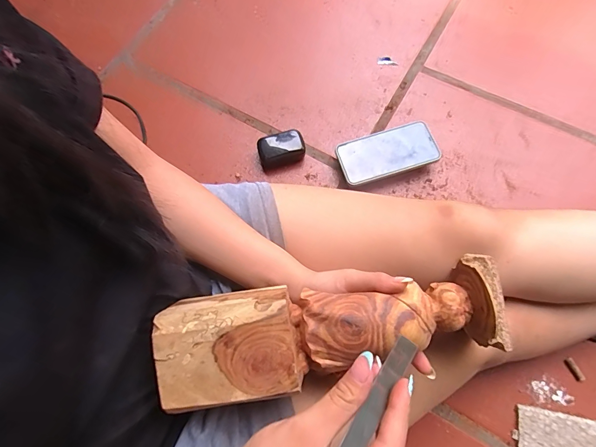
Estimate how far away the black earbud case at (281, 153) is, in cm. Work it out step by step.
Edge pixels: (258, 156), (305, 144)
True span parallel to the image plane ≈ 8.0 cm
Apparent span = √((305 − 258)² + (156 − 144)²) = 49 px
Focal length ≈ 350 px
Depth = focal length × true span ÷ apparent span = 350 × 8.0 ÷ 49 = 57.1 cm
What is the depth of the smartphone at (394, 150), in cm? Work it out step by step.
Edge pixels: (340, 167), (434, 139)
True span parallel to the image plane ≈ 15.7 cm
Apparent span = √((434 − 340)² + (167 − 139)²) = 98 px
Depth = focal length × true span ÷ apparent span = 350 × 15.7 ÷ 98 = 56.1 cm
